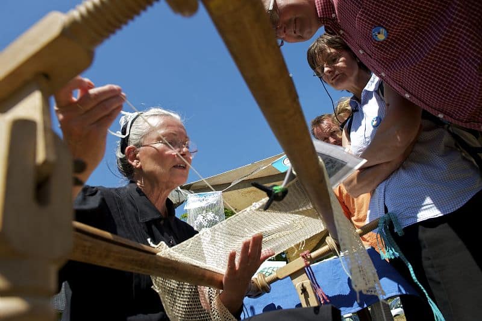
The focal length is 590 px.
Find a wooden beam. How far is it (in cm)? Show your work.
Position in the image: (135, 257)
Edge pixels: (73, 239), (222, 283)
Apparent size = sqrt((222 - 73)^2 + (283 - 239)^2) = 155 px
Real size ≈ 44.0 cm
Distance = focal length * real size / apparent size = 590 * 44.0 / 155 = 167.5 cm
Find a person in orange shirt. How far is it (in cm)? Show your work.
Position in the image: (334, 137)
Edge pixels: (329, 114), (366, 245)
Apparent size = sqrt((366 - 329)^2 + (245 - 114)^2) = 136 px
Real size ≈ 76.3 cm
Distance = focal length * real size / apparent size = 590 * 76.3 / 136 = 331.0 cm
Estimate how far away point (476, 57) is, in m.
1.77
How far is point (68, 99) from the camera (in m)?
1.51
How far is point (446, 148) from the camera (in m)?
2.18
